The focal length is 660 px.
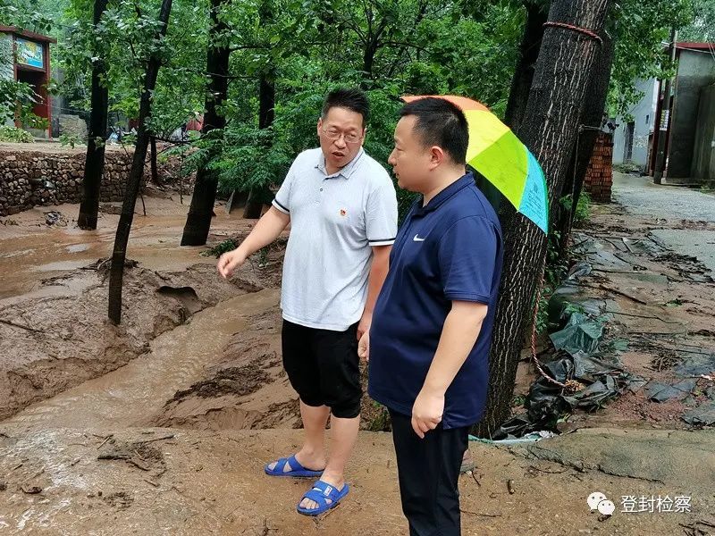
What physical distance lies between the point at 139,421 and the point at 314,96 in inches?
144

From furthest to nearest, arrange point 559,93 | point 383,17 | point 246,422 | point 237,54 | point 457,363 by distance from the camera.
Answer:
point 237,54 → point 383,17 → point 246,422 → point 559,93 → point 457,363

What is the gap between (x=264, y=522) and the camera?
9.66 ft

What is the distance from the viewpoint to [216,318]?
8375mm

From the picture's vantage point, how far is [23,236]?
14195 millimetres

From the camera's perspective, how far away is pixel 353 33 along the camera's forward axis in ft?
33.3

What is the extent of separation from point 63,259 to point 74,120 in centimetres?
2127

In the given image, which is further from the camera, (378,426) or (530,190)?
(378,426)

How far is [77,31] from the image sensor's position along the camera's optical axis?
6.29 metres

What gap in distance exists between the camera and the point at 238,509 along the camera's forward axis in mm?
3021

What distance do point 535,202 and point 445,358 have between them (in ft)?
3.66

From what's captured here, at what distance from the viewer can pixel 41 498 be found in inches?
120

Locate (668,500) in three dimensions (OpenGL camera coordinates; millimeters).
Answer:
(1480, -1109, -3152)

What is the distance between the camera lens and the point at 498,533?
2.96 meters

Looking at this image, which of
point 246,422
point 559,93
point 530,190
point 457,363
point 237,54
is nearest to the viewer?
point 457,363

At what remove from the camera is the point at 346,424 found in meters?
3.08

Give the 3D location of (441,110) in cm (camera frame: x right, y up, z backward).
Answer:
(27, 51, -214)

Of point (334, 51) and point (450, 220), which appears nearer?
point (450, 220)

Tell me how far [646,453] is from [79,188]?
55.7 feet

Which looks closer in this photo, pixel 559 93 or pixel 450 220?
pixel 450 220

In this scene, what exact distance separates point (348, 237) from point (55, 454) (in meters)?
1.99

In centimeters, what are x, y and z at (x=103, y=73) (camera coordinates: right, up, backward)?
(-274, 210, -714)

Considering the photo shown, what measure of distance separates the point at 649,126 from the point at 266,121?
66.7ft
